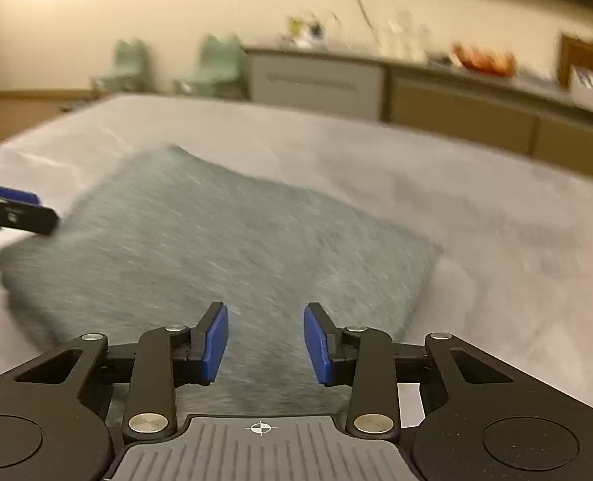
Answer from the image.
1. how far away is pixel (x=432, y=44) from the camera in this shot
1.42 m
2. Pick the farther one: pixel (x=220, y=37) or pixel (x=525, y=11).
pixel (x=220, y=37)
3. Please tell me the depth of pixel (x=202, y=446) as seen from the camera.
0.05 m
4. Find the depth of pixel (x=389, y=361).
0.08 m
